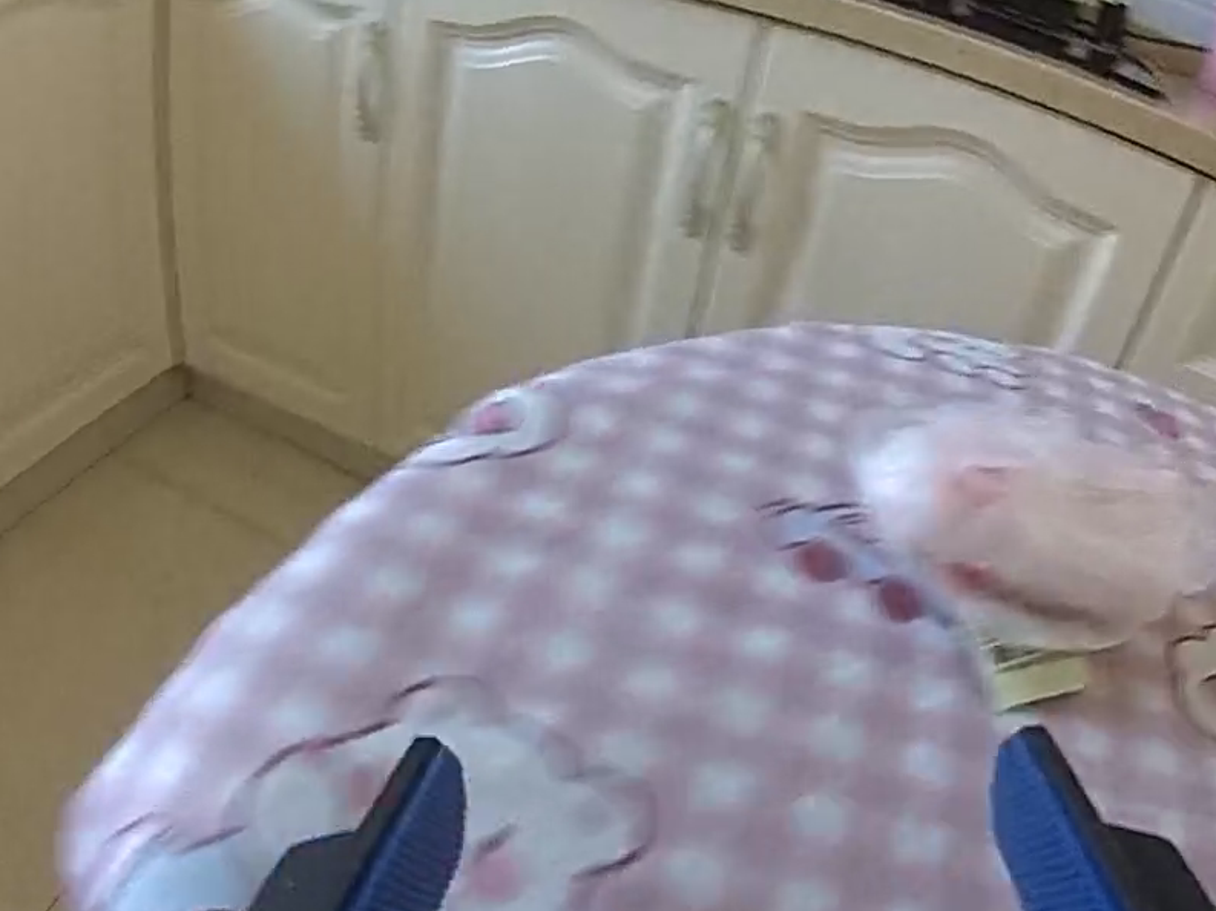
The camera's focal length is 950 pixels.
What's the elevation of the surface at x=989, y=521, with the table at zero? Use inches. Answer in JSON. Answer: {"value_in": 1.6}
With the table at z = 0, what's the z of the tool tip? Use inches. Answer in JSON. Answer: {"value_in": 2.9}
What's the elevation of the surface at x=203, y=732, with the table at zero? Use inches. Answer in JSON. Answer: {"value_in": 0.0}
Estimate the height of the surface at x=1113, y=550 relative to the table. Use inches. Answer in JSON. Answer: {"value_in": 1.6}
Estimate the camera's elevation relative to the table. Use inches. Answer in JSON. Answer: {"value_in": 7.1}
